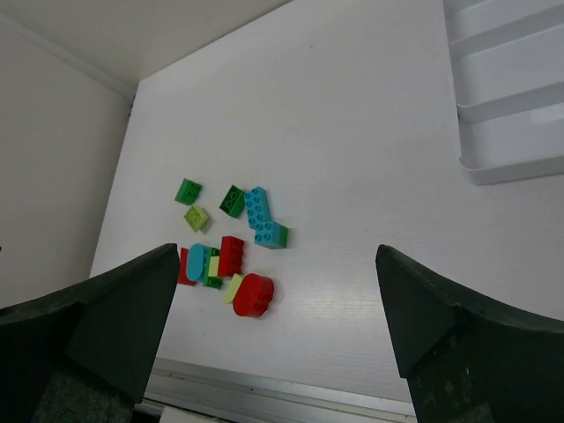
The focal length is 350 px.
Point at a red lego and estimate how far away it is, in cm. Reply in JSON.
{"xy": [232, 246], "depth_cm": 54.0}
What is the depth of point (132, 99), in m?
1.015
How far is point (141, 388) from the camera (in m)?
0.114
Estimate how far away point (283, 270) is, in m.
0.505
